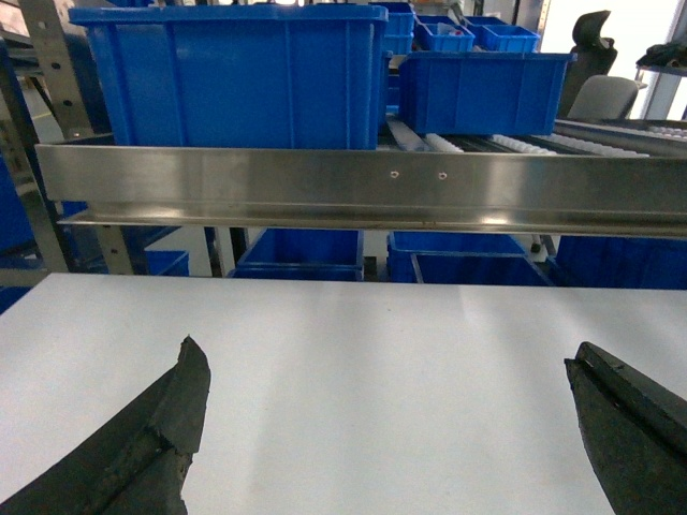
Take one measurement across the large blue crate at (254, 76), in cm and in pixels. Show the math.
True size ≈ 33.0 cm
Edge pixels: (100, 76), (379, 76)
Size in pixels = 379 − 100 = 279 px
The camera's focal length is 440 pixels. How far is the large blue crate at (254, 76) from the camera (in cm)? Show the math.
Depth = focal length × true size ÷ size in pixels = 440 × 33.0 ÷ 279 = 52.0 cm
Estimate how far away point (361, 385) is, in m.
0.448
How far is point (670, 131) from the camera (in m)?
1.189
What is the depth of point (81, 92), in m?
0.618
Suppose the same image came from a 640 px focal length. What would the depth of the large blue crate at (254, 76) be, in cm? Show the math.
Depth = focal length × true size ÷ size in pixels = 640 × 33.0 ÷ 279 = 75.7 cm
